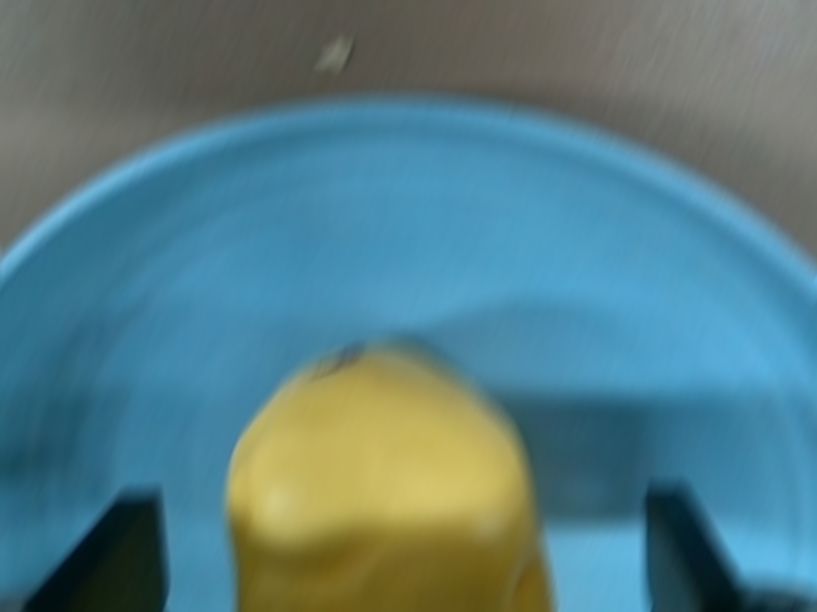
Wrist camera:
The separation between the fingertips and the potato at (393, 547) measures 1.3 inches.
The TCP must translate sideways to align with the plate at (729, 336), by 2.5 inches right.
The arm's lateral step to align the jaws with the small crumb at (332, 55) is 0.5 inches left.
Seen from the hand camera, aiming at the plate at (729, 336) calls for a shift up.
